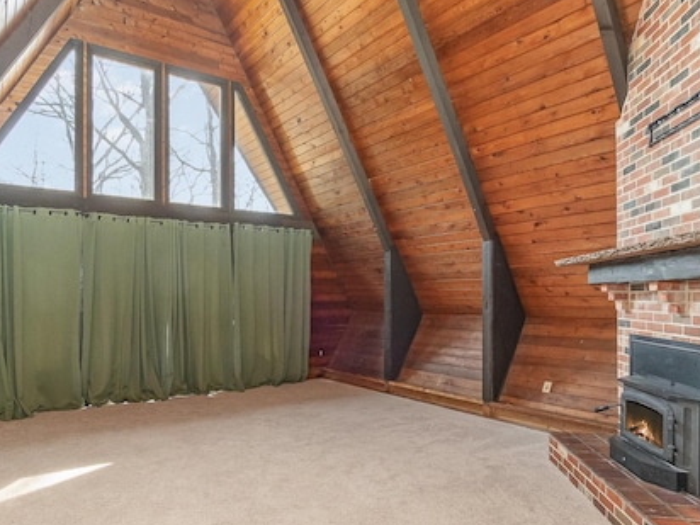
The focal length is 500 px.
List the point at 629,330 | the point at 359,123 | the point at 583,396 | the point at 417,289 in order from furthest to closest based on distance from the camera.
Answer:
the point at 417,289 > the point at 359,123 > the point at 583,396 > the point at 629,330

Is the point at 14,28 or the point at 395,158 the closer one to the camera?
the point at 14,28

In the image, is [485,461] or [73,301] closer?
[485,461]

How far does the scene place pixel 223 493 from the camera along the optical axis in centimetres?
252

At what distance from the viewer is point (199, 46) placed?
17.8ft

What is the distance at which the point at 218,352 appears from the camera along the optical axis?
17.0 ft

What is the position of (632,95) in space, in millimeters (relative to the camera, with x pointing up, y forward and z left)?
(952, 3178, -1622)

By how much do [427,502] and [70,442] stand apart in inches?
99.5

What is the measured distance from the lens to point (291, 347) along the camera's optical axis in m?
5.80

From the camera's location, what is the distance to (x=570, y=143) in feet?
12.1

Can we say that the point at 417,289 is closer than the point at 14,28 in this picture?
No

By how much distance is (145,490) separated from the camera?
2518 mm

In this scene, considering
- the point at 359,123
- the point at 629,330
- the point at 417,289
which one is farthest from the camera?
the point at 417,289

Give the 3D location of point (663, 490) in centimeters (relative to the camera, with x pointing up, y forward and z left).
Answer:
(-102, 230, -138)

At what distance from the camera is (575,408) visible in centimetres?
406

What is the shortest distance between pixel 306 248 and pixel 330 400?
1878 mm

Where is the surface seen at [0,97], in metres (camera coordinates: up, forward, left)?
(1.39, 4.05, 2.96)

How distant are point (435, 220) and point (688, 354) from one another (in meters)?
2.69

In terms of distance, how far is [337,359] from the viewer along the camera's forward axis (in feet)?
20.6

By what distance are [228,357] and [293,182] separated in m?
2.19

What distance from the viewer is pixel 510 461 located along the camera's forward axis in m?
3.22

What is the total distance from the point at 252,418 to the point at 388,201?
2.51 m

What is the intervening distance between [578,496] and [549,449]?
0.70m
